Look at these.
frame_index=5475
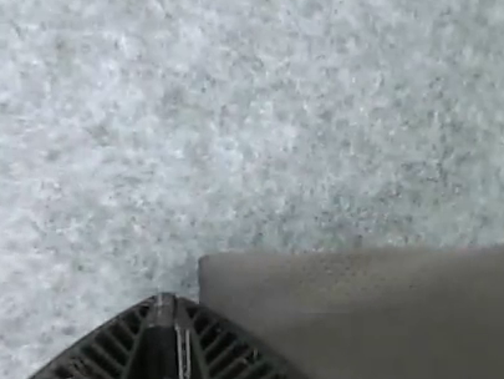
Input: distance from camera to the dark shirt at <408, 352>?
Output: Somewhere near 4.7 inches.
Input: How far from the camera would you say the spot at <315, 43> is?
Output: It's about 4.9 inches away.
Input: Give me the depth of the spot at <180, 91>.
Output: It's 4.7 inches away.
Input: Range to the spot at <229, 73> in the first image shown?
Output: 4.8 inches, roughly.
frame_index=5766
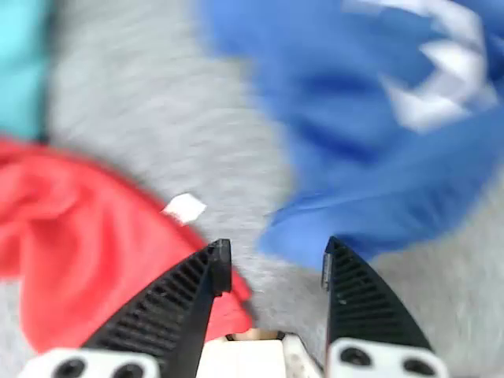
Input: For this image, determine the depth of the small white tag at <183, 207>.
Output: 8.7 inches, roughly.
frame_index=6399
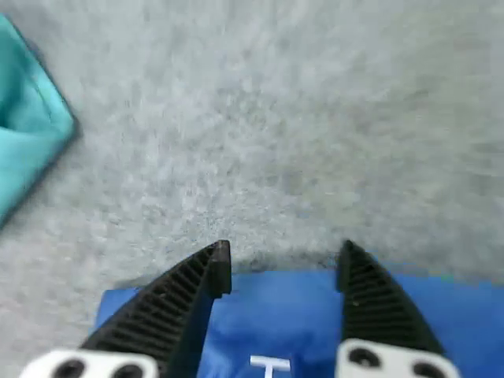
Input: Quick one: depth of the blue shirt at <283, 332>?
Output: The blue shirt at <283, 332> sits about 6.5 inches away.
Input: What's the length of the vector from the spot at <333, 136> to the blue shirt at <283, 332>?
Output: I'd say 3.6 inches.
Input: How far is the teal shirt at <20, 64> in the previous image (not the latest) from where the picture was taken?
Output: About 7.4 inches.
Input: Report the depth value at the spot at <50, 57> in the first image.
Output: I'd estimate 4.6 inches.
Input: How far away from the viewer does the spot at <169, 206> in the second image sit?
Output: 8.7 inches, roughly.
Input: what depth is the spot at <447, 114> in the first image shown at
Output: I'd say 5.1 inches.
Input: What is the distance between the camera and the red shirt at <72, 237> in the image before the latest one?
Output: Roughly 9.1 inches from the viewpoint.
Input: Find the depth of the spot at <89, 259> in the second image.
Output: It's about 9.3 inches away.
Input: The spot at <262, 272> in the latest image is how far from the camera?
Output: The spot at <262, 272> in the latest image sits about 6.6 inches away.
